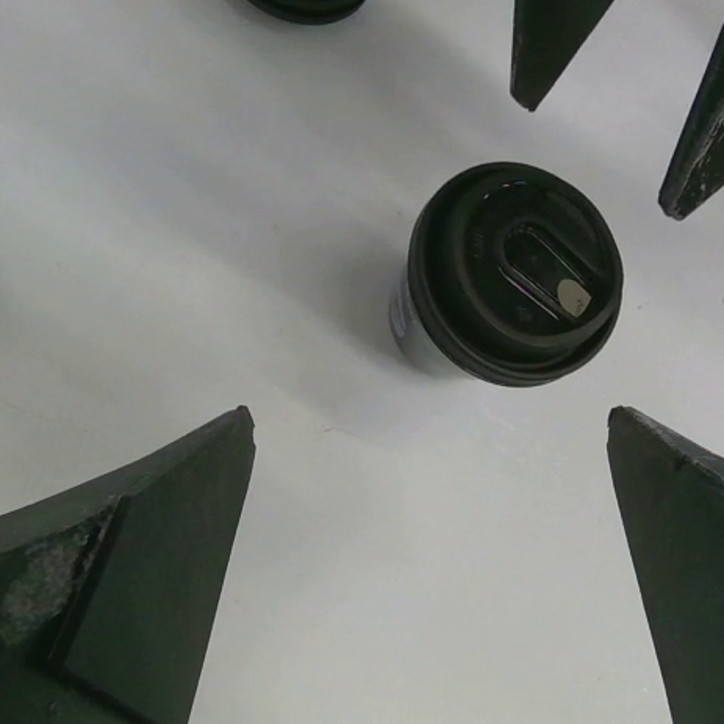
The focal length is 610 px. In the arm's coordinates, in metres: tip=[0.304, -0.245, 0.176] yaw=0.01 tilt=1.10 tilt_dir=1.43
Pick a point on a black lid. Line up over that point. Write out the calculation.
Black lid: pixel (515, 261)
Where the gripper would land: (337, 450)
Error right in the image ~ 0.051 m
Error up in the image ~ 0.066 m
Image right, in the arm's axes = (cos(yaw), sin(yaw)) = (cos(0.01), sin(0.01)) = (1.000, 0.010)
Image up, in the arm's axes = (-sin(yaw), cos(yaw)) = (-0.010, 1.000)
Move = error right * image right + error up * image up = 0.051 * (1.000, 0.010) + 0.066 * (-0.010, 1.000) = (0.050, 0.067) m
Target = tip + move = (0.304, -0.245) + (0.050, 0.067) = (0.354, -0.178) m
Length of the move = sqrt(0.050**2 + 0.067**2) = 0.084 m
Already lined up (within 0.02 m)? 0.084 >= 0.02, so no
